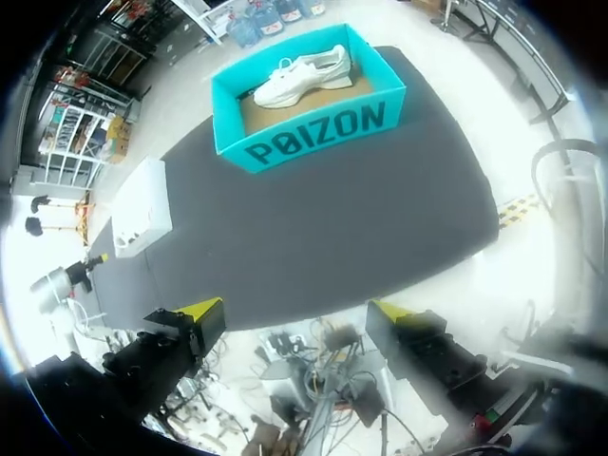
> What's the distance to the spot at (209, 384) from the camera position? (in meters)
1.52 meters
> Say the depth of the spot at (175, 91). (in meters)
1.80 meters
> From where this photo was taken, how far away is the spot at (228, 340)? (in meters)
1.43 meters
> Depth estimate for the spot at (382, 97), please. (in meters)
0.29 meters
